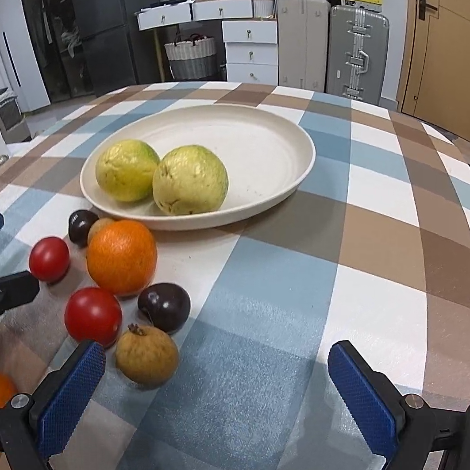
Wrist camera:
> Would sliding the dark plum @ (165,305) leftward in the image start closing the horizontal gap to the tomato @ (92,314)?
Yes.
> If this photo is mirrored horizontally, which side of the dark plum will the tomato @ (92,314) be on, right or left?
Right.
